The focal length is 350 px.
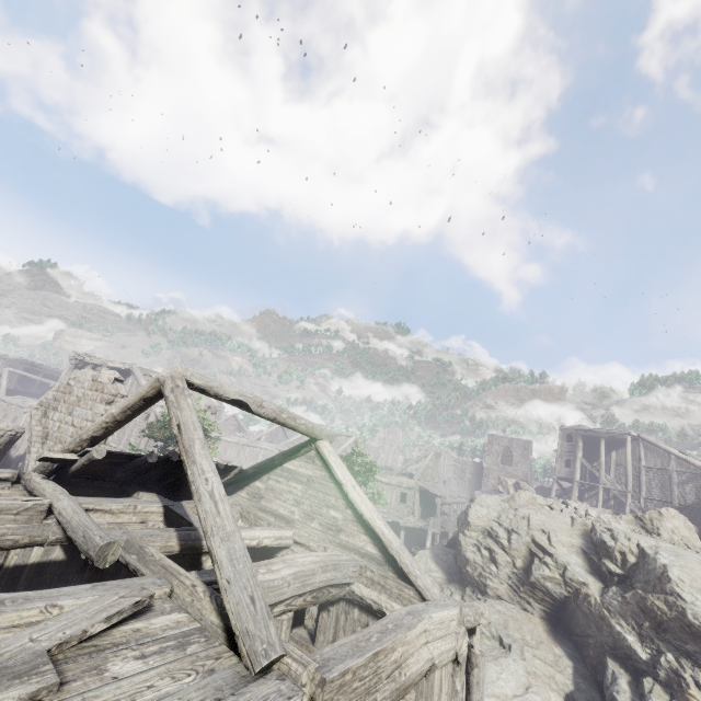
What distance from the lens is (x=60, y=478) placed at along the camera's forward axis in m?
8.43

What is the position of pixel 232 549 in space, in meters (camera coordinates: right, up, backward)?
(-1.52, -2.56, -4.52)

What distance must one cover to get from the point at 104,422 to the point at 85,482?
128 inches

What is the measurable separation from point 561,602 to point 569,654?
151 cm

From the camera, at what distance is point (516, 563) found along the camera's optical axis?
14.5m

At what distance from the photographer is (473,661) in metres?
8.16

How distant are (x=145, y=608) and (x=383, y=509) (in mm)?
29354

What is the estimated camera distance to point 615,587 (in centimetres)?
1192

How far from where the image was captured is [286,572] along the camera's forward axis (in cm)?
632

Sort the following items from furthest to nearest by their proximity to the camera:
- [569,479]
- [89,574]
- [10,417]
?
1. [569,479]
2. [10,417]
3. [89,574]

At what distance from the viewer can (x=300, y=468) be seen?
1032 centimetres

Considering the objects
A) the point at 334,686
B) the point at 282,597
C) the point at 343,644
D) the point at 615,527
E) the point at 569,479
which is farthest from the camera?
the point at 569,479

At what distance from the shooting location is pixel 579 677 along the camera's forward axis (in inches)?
445

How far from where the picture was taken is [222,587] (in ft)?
13.9

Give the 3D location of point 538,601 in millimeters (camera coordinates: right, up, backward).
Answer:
(7306, -9777, -13633)

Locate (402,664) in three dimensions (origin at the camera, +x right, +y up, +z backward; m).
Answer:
(0.75, -4.50, -5.03)

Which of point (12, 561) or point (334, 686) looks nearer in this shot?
point (334, 686)

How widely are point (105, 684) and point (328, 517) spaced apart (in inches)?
253

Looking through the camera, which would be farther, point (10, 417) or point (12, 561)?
point (10, 417)

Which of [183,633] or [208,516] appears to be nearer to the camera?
[183,633]

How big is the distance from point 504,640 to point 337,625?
8595 millimetres

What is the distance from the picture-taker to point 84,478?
9359mm

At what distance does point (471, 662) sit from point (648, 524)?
13.9 meters
